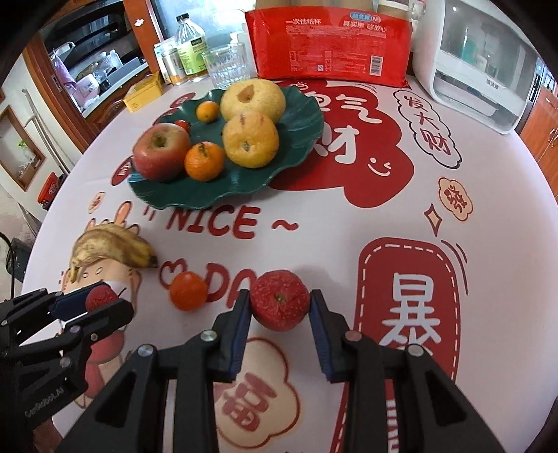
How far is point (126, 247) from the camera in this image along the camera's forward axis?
0.147m

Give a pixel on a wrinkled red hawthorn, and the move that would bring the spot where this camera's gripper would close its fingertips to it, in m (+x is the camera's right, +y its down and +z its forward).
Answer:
(281, 300), offset (0.000, -0.007, -0.027)

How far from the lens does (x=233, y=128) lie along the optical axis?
16.0cm

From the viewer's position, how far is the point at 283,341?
0.133 metres

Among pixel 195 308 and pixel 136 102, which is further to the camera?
pixel 136 102

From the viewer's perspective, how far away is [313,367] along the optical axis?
0.402ft

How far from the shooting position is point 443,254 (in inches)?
5.65

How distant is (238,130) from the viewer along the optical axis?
0.524 feet

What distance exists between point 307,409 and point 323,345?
0.241 feet

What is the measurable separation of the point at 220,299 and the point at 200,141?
7.66 inches

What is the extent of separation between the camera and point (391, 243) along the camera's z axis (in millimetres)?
155

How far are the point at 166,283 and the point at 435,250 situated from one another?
23.1cm

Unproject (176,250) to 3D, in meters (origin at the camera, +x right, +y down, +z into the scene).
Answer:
(-0.092, 0.009, 0.174)

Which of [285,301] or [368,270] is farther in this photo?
[368,270]

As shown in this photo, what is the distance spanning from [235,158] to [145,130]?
282 mm

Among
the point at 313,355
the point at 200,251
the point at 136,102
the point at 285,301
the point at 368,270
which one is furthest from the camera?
the point at 136,102

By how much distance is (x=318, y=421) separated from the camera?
0.338 feet

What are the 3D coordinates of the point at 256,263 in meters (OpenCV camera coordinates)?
(-0.018, 0.018, 0.161)
